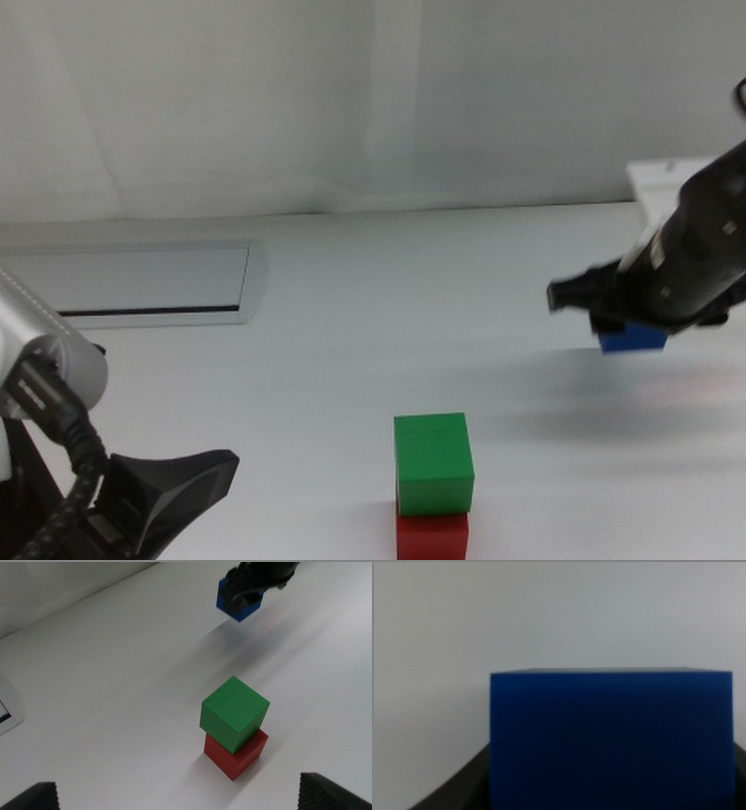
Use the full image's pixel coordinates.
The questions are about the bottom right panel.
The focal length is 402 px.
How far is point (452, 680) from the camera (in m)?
0.18
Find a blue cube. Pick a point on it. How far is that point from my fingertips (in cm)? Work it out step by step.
Where the fingertips would meet: pixel (613, 762), depth ≈ 11.9 cm
Blue cube: pixel (612, 737), depth ≈ 8.5 cm
Forward = object depth - fingertip depth = 8.5 - 11.9 = -3.4 cm
Right of the fingertips ≈ -0.2 cm
Down from the fingertips ≈ -1.4 cm
Distance = √(forward² + right² + down²) = √((-3.4)² + (-0.2)² + (-1.4)²) = 3.7 cm
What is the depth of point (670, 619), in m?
0.18
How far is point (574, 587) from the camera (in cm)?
18.1
